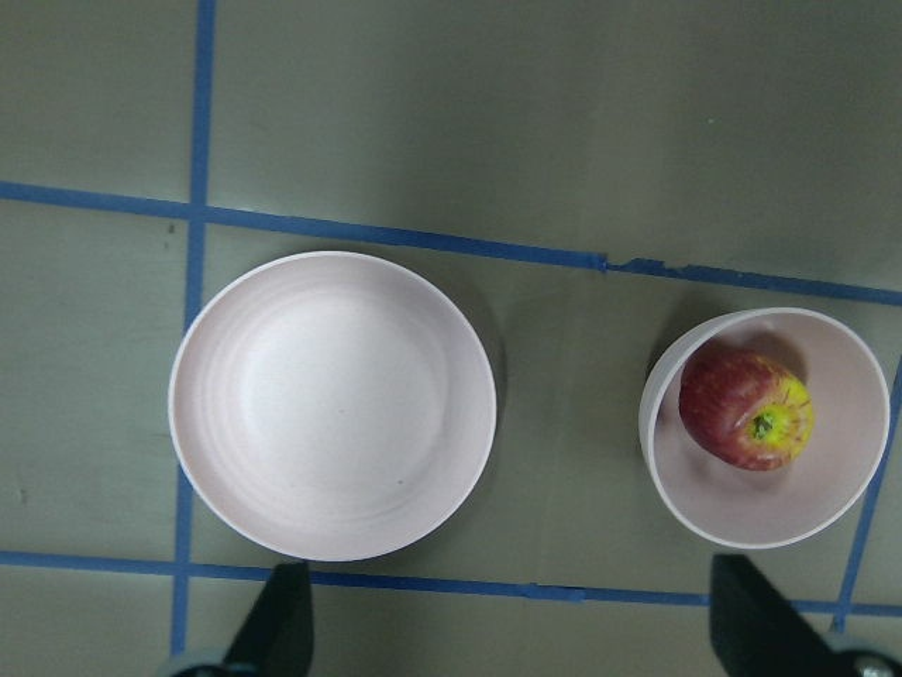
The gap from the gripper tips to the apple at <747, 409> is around 271 millimeters.
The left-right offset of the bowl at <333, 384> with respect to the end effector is 92 millimeters left.
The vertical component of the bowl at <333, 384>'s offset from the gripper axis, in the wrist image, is 1 millimeter up.
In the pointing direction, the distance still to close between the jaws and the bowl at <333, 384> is 265 millimeters.
